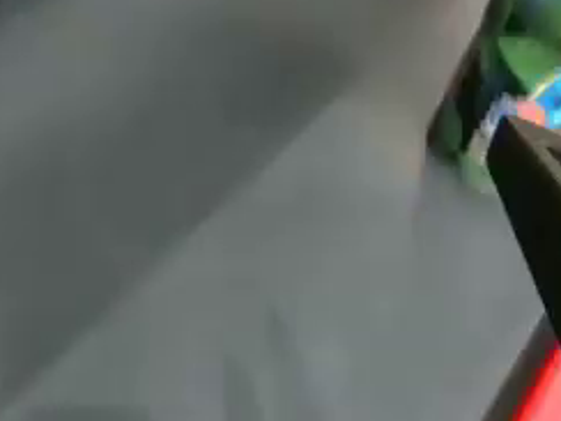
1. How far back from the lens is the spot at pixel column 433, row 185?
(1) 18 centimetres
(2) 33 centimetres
2
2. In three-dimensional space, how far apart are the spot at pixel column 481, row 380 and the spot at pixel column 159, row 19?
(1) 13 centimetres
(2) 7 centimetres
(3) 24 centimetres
3
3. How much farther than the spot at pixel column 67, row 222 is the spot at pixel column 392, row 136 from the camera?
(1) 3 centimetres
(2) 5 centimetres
2
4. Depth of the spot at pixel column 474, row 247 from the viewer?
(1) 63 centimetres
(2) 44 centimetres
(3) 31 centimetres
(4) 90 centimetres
3
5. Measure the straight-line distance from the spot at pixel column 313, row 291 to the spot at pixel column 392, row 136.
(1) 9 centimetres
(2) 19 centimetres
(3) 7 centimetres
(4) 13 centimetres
1
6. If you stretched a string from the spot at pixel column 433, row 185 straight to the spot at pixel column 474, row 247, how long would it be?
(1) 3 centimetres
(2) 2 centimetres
1
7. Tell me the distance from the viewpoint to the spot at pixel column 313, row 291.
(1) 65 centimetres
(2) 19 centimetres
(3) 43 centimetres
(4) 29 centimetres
4
